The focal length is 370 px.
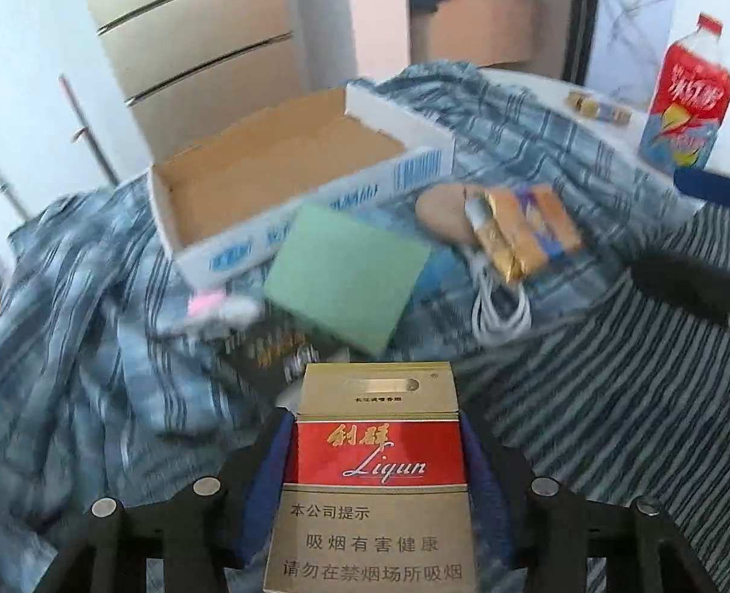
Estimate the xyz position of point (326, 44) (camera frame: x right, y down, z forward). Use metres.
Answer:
(-0.161, -1.028, 1.240)

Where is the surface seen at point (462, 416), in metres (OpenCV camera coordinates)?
(0.029, 0.036, 0.104)

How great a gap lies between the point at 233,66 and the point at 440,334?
1.048 metres

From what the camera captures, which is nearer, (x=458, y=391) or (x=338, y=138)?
(x=458, y=391)

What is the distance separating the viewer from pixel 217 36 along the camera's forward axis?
78.6cm

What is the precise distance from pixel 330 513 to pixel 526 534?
0.048 m

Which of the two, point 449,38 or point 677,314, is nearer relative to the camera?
point 677,314

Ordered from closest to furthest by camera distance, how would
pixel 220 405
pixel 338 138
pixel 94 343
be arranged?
pixel 220 405, pixel 94 343, pixel 338 138

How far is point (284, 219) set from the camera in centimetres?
24.8

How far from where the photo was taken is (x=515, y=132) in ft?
1.108

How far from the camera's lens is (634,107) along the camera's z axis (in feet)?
4.458

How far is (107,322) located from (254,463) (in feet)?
0.775

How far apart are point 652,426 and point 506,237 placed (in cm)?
13.0

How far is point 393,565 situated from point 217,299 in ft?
0.582

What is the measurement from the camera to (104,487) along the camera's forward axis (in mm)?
155

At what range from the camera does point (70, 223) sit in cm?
32.5

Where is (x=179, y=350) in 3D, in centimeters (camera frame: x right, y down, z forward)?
(-12.1, 3.4, 21.7)

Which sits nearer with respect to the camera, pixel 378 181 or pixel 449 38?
pixel 378 181

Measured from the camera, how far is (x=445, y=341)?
211mm

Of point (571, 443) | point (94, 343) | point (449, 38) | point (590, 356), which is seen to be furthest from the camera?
point (449, 38)

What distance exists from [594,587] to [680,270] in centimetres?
13.3

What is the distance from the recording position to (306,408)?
0.354 feet

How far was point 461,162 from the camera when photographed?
12.92 inches
